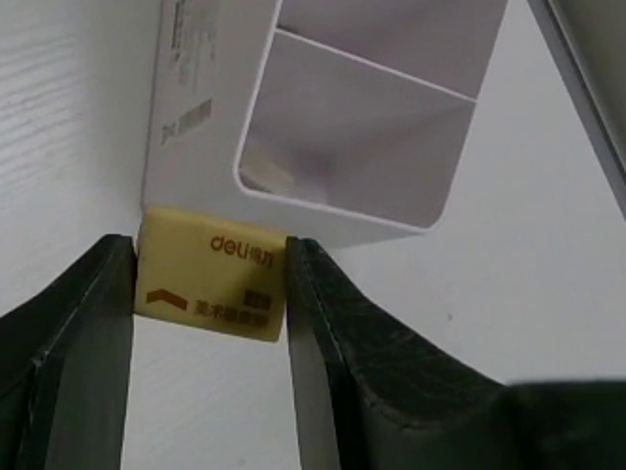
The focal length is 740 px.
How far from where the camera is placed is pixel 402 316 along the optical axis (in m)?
0.364

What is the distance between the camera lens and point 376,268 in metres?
0.358

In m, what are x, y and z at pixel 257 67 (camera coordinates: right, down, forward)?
(-0.017, -0.051, 0.223)

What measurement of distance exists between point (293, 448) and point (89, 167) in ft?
0.468

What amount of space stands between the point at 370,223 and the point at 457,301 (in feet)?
0.463

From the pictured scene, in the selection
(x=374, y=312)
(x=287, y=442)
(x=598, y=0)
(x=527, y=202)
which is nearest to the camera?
(x=374, y=312)

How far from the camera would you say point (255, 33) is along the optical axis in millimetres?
228

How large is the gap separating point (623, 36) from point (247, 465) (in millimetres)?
393

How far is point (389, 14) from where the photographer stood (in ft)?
1.002

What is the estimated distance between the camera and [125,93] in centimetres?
29.0

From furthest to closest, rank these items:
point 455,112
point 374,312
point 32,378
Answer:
point 455,112, point 374,312, point 32,378

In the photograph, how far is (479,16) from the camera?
0.281 m

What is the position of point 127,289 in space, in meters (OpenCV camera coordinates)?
(-0.034, 0.010, 0.134)

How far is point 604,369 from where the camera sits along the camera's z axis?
45.5 centimetres

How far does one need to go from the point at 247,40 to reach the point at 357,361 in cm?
16.6

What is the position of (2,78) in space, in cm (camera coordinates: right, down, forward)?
(-11.5, -5.8, 26.0)

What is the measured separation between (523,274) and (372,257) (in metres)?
0.110

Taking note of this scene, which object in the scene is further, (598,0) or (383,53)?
(598,0)

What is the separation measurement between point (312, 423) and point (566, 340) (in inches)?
14.37

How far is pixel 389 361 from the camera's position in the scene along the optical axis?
3.39 inches

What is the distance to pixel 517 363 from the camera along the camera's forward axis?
409 mm

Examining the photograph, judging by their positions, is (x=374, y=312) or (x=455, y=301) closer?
(x=374, y=312)

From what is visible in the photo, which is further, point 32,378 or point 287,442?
point 287,442
